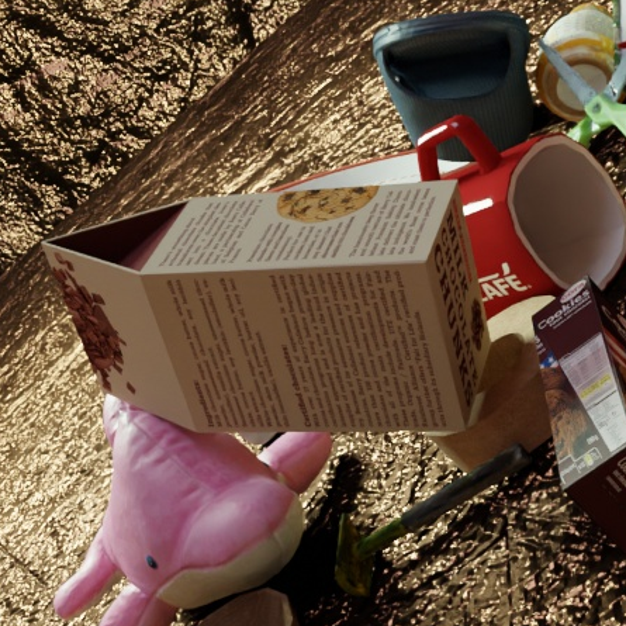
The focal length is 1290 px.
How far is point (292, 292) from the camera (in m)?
0.595
